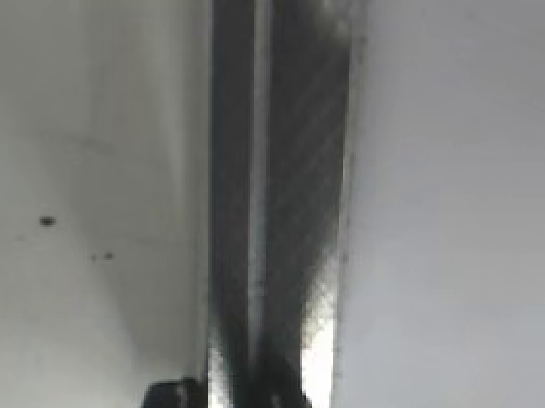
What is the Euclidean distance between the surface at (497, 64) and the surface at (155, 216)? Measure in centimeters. Estimated: 4.3 centimetres.
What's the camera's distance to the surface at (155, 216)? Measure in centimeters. I'd say 11.3 centimetres.
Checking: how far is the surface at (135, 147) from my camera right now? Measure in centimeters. 11.0 centimetres, roughly.
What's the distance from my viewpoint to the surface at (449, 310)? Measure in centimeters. Its depth is about 12.1 centimetres.
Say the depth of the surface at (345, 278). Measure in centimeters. 11.8 centimetres from the camera.
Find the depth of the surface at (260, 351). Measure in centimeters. That's 12.0 centimetres.
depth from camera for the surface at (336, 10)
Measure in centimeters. Maybe 10.4 centimetres.
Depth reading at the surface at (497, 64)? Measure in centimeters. It's about 10.9 centimetres away.
